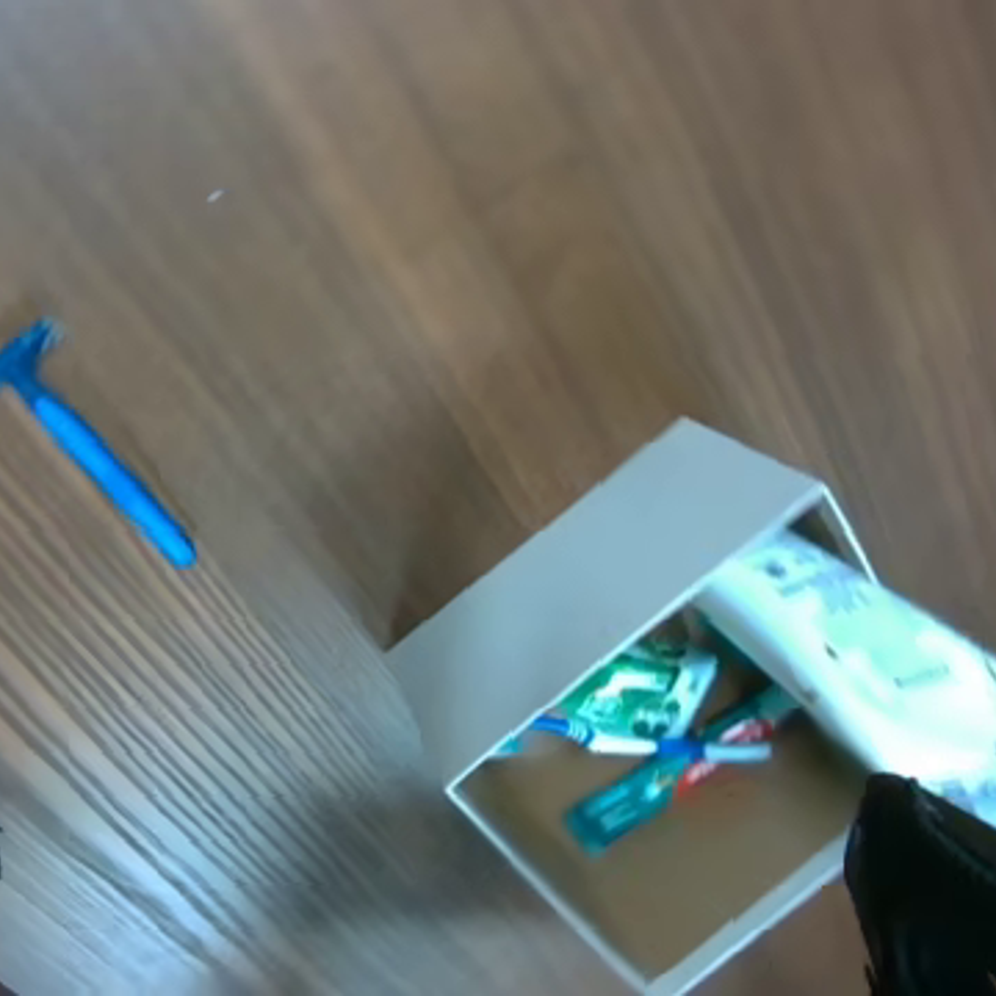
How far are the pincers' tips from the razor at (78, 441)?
289 mm.
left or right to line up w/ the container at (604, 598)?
Right.
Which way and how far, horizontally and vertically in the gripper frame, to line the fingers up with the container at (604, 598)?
Right 73 mm; down 124 mm.
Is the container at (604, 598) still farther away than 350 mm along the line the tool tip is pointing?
Nope.
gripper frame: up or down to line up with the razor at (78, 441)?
Down.
